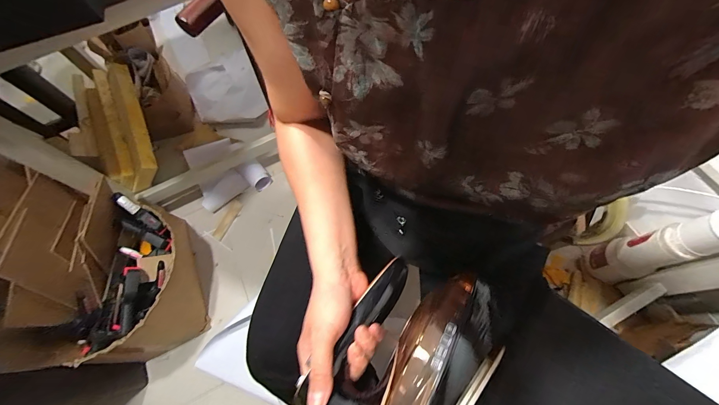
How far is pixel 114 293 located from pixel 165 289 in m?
0.15

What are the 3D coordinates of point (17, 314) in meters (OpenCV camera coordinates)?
(-0.752, 0.246, 0.685)

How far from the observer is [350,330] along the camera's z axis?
1.014ft

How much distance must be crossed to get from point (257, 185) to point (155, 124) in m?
0.43

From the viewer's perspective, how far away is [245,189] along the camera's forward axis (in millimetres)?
1163

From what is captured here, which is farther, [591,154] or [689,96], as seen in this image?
[591,154]

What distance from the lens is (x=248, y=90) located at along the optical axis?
4.678ft

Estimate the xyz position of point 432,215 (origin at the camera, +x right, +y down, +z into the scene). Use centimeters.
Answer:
(8.9, 1.5, 37.8)

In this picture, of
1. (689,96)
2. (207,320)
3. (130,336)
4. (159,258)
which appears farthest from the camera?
(207,320)

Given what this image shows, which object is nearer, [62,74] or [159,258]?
[159,258]

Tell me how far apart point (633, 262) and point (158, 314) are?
1.26 metres

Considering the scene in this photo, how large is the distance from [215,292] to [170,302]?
20.1 cm

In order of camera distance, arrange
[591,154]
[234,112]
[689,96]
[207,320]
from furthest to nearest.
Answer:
[234,112], [207,320], [591,154], [689,96]

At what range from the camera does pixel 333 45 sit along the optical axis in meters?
0.21

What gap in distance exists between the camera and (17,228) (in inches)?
27.71

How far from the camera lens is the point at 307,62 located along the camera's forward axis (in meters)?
0.24

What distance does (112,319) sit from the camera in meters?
0.80

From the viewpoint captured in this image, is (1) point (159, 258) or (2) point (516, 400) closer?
(2) point (516, 400)

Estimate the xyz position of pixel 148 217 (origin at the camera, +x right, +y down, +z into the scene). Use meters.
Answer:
(-0.611, 0.044, 0.901)

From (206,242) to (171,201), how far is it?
8.21 inches

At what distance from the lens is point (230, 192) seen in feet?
3.77

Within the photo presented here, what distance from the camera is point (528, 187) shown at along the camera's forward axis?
232 mm

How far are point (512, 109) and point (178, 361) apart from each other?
1.14m
